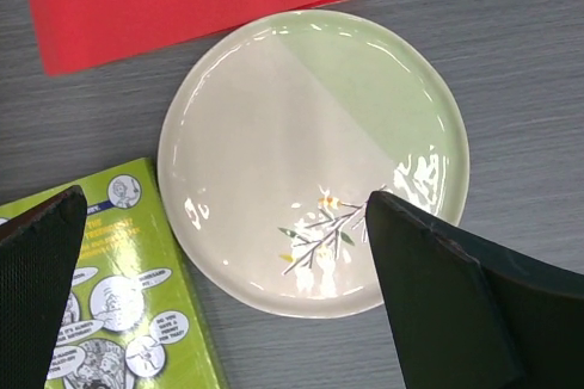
Operator: Which direction, right or left, would a camera pan that heads toward the green booklet?
Robot: left
Operator: A puck slides from the green booklet horizontally toward the right border of the image. Will it go over the image's central vertical line?
Robot: yes
